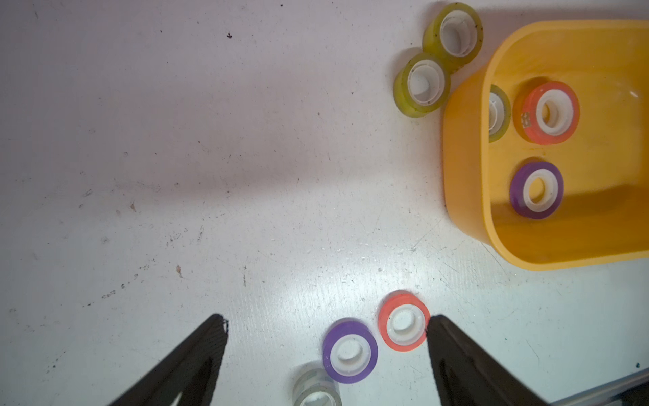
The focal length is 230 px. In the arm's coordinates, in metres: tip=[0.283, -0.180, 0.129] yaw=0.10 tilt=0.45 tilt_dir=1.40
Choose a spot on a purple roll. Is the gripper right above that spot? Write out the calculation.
Purple roll: at (544, 171)
Going straight down, the gripper lands at: (308, 253)
Gap right in the picture: about 0.232 m
Gap up in the picture: about 0.070 m
Picture right, in the arm's axes = (cos(yaw), sin(yaw)) = (cos(0.10), sin(0.10)) = (0.995, 0.100)
Picture up, in the arm's axes = (-sin(yaw), cos(yaw)) = (-0.100, 0.995)
Move = gap right * picture right + gap up * picture up = 0.232 * (0.995, 0.100) + 0.070 * (-0.100, 0.995) = (0.224, 0.093) m
Goal = tip + move = (0.283, -0.180) + (0.224, 0.093) = (0.507, -0.087) m
Distance to move = sqrt(0.224^2 + 0.093^2) = 0.243 m
Lined up (within 0.02 m)? 0.243 >= 0.02, so no
